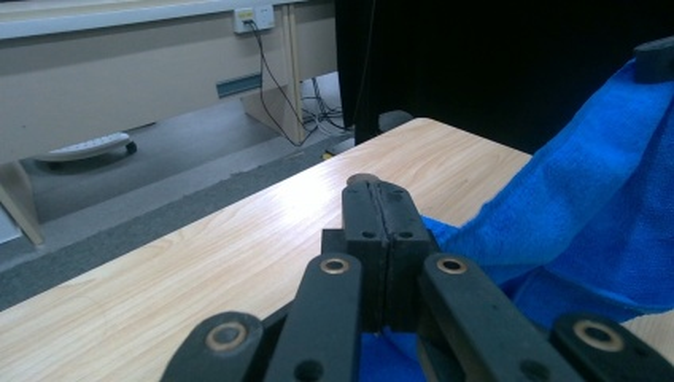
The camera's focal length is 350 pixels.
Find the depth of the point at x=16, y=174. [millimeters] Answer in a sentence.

The point at x=16, y=174 has a depth from the camera of 1363 mm.

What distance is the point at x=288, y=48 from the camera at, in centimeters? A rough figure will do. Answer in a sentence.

From the viewpoint of this photo, the point at x=288, y=48 is 154 cm away.

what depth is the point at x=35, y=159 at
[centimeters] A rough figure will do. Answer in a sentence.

The point at x=35, y=159 has a depth from the camera of 159 cm.

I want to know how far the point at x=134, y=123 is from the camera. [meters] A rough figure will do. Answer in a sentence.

Looking through the camera, the point at x=134, y=123 is about 1.29 m away.

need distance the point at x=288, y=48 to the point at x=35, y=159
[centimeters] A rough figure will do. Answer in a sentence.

A straight line from the point at x=288, y=48 to the point at x=35, y=159 would be 128 cm long.

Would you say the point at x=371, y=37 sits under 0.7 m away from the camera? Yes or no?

No

